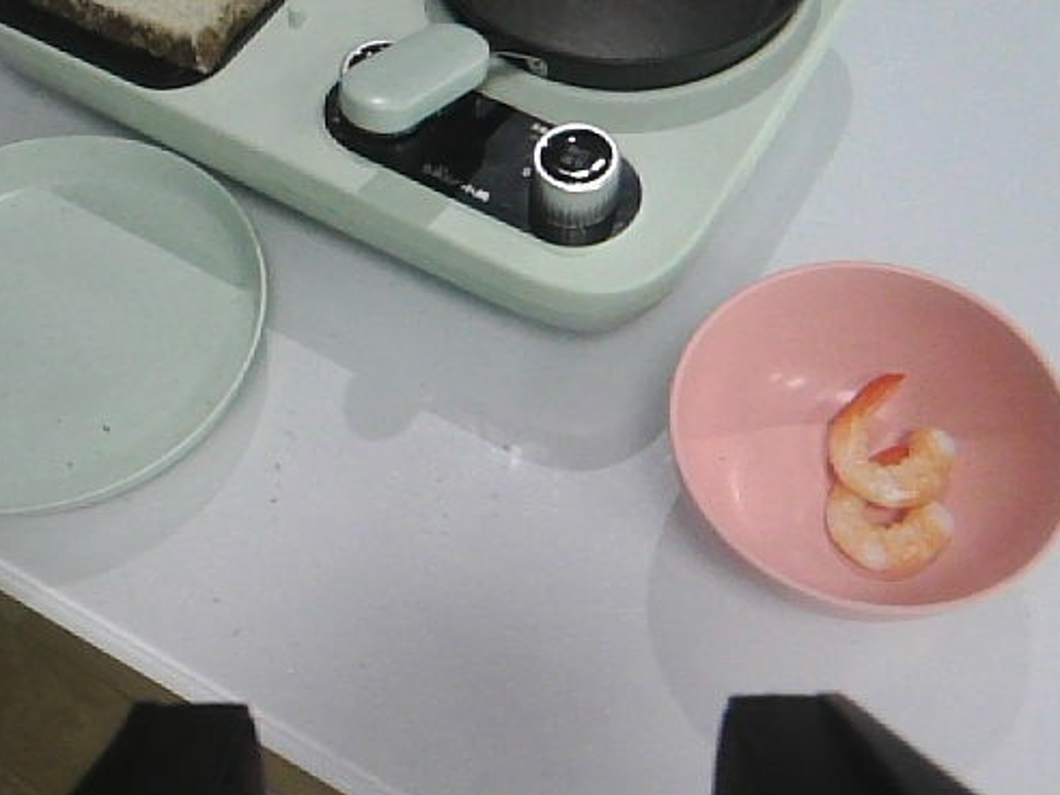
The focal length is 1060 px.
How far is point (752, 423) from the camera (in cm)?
40.8
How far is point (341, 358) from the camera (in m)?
0.447
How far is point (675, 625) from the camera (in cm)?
39.5
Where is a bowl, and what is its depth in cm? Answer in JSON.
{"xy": [755, 408], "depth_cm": 40.7}
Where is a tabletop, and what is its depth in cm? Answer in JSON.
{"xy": [494, 628], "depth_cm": 39.6}
